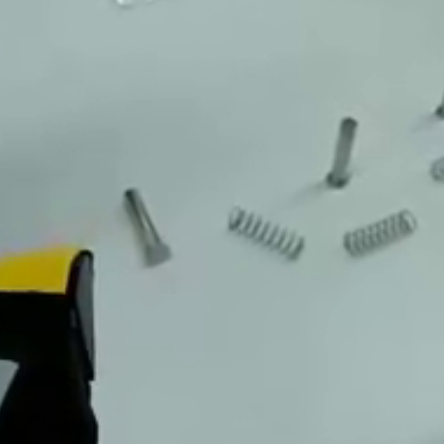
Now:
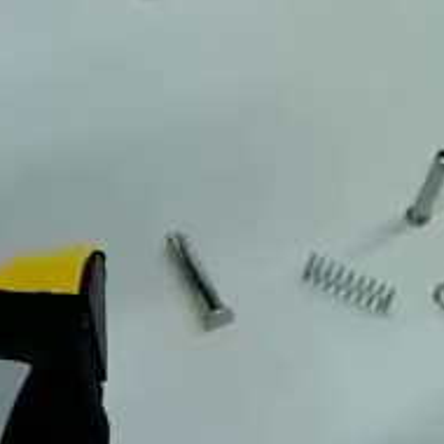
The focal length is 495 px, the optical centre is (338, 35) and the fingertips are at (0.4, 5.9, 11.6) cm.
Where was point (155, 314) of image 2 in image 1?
[111, 254]
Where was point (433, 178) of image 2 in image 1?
[342, 144]
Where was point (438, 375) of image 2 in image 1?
[341, 309]
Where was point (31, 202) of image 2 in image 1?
[21, 176]
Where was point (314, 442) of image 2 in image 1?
[227, 358]
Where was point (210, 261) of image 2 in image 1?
[157, 212]
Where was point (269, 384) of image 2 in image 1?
[195, 309]
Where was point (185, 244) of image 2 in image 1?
[139, 197]
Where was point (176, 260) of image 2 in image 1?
[131, 213]
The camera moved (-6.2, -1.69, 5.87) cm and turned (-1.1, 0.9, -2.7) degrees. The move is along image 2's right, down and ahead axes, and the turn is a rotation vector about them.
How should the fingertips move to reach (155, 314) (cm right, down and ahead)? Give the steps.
In image 1: (111, 254)
Lens distortion: too large to triangulate
Depth ~ 21.4 cm
Right of the camera ~ -9.5 cm
Down from the camera ~ 14.4 cm
Offset = (right, down, depth) - fingertips = (-9.5, 14.4, 21.4) - (0.4, 5.9, 11.6) = (-9.9, 8.5, 9.8) cm
Between the fingers? no
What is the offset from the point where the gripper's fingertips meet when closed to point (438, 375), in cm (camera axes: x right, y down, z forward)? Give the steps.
In image 1: (341, 309)
Lens distortion: too large to triangulate
Depth ~ 21.0 cm
Right of the camera ~ 5.2 cm
Down from the camera ~ 17.7 cm
Offset = (right, down, depth) - fingertips = (5.2, 17.7, 21.0) - (0.4, 5.9, 11.6) = (4.8, 11.8, 9.4) cm
Between the fingers? no
